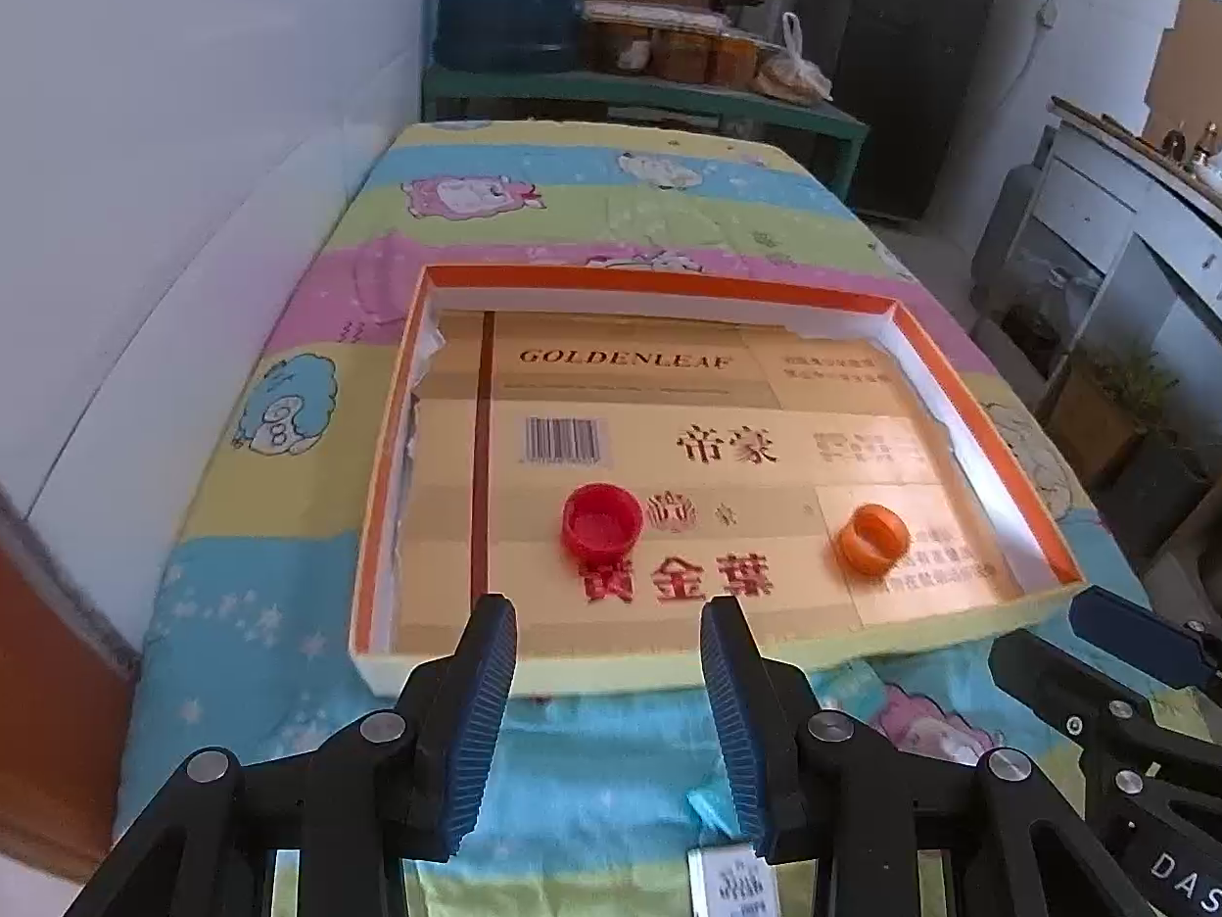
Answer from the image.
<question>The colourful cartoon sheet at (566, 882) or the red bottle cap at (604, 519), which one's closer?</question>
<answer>the colourful cartoon sheet</answer>
